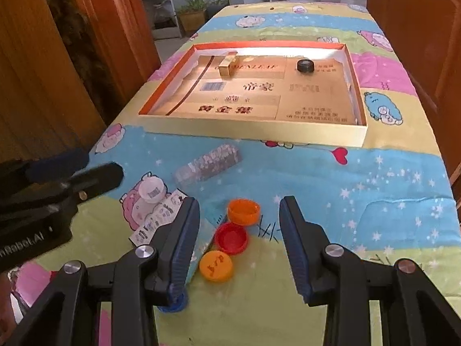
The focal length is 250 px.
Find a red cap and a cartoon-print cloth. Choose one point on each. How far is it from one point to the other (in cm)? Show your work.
Red cap: at (231, 237), depth ≈ 21.6 cm
Cartoon-print cloth: at (382, 198), depth ≈ 22.3 cm
Gap in the image plane ≈ 15.8 cm
Depth gap = 22.3 - 21.6 = 0.7 cm
Straight-line distance = sqrt(gap in the image plane^2 + depth gap^2) = sqrt(15.8^2 + 0.7^2) = 15.8 cm
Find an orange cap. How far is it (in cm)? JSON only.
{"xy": [215, 266], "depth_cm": 19.2}
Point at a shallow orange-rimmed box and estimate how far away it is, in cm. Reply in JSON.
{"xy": [316, 107], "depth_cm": 32.4}
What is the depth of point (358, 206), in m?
0.22
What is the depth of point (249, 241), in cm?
21.5
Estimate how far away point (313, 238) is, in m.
0.09
